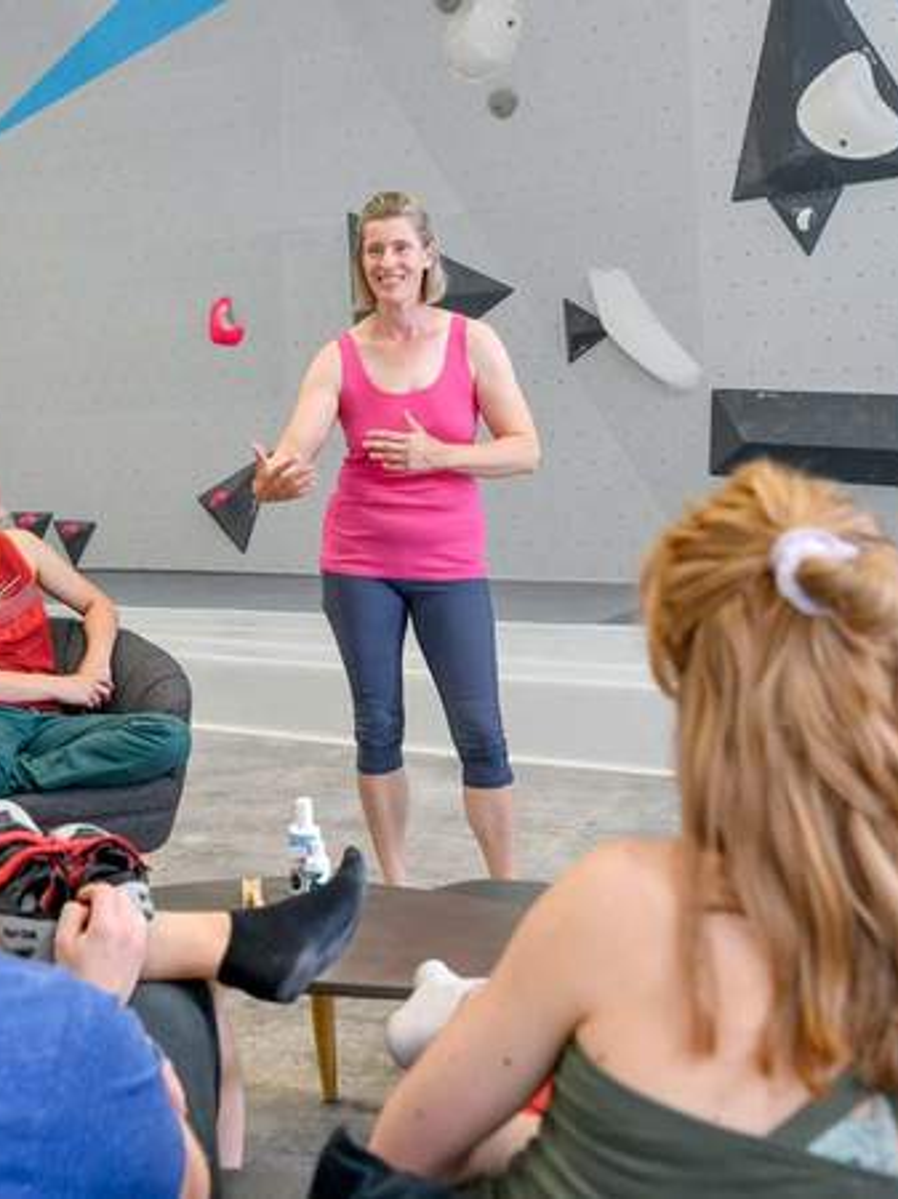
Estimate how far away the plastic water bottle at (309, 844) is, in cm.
248.6
